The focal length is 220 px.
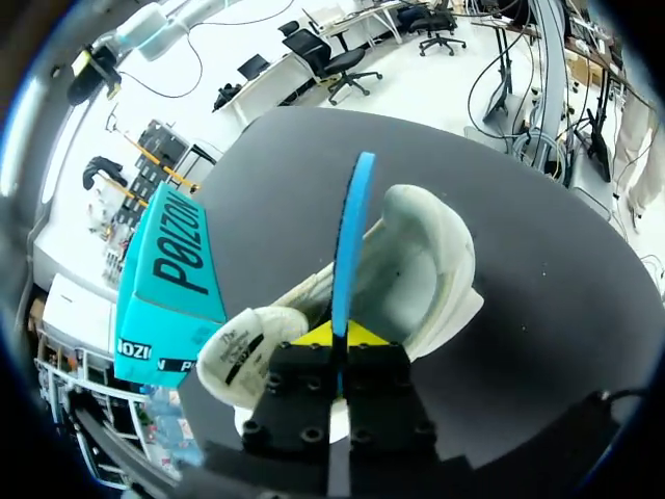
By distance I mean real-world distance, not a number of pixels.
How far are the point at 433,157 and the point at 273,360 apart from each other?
26.8 centimetres

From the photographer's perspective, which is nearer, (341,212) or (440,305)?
(440,305)

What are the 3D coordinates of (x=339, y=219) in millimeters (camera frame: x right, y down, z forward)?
(3, -31, 269)

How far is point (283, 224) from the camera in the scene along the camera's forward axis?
319 millimetres

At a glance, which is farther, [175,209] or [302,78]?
[302,78]

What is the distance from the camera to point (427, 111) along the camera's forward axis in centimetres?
131.7

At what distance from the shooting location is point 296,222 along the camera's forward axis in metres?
0.30

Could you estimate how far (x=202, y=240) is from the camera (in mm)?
408

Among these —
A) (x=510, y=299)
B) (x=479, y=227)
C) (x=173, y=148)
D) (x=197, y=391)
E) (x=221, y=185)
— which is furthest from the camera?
(x=173, y=148)

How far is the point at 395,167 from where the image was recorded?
261 mm

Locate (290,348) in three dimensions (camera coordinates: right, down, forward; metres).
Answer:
(-0.019, 0.042, 0.081)

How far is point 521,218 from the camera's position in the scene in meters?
0.16

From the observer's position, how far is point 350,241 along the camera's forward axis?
8.4 centimetres

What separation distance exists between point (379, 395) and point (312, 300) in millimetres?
91

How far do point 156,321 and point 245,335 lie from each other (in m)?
0.23

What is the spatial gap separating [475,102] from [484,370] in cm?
176.7

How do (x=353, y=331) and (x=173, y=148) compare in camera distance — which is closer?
(x=353, y=331)

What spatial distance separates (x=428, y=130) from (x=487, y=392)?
0.32 meters

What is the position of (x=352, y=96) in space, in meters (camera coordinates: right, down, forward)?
(0.166, -1.557, 1.912)

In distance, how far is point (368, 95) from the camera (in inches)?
70.35

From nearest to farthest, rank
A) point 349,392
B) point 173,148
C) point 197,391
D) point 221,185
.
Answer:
point 349,392 < point 197,391 < point 221,185 < point 173,148

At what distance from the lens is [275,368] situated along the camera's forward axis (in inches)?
2.72

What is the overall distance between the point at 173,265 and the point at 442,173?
1.325 ft
